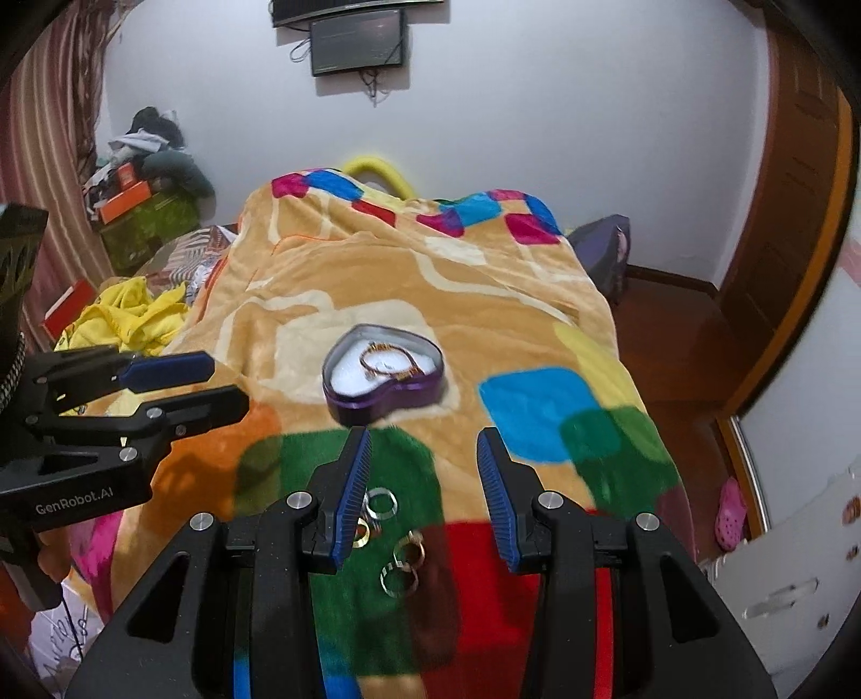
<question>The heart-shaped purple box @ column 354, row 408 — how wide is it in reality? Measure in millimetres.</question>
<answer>101</answer>
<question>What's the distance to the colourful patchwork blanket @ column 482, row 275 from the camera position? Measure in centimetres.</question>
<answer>42.7</answer>
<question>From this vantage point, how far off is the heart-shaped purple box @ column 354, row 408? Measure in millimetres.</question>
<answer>245</answer>
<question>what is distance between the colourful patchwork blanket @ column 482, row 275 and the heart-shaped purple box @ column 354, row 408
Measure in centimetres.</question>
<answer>26.9</answer>
